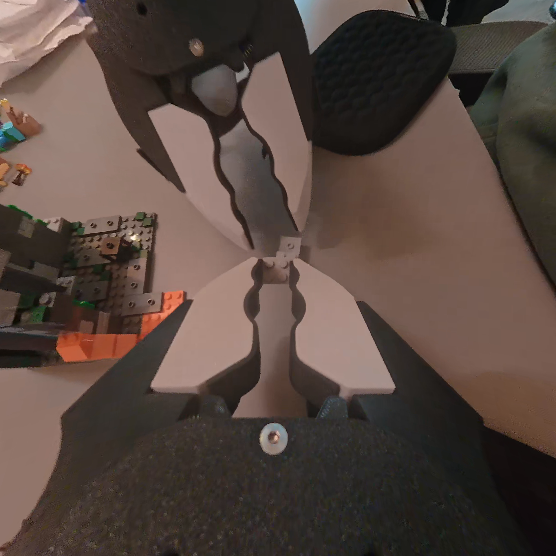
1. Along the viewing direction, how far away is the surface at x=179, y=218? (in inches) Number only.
8.5
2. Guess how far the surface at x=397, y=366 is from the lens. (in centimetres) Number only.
6.9
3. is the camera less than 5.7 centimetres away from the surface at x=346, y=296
No.
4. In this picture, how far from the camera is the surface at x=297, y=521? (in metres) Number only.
0.039
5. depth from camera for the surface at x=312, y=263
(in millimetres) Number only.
187
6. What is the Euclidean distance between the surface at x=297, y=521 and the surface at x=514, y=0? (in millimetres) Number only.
2560
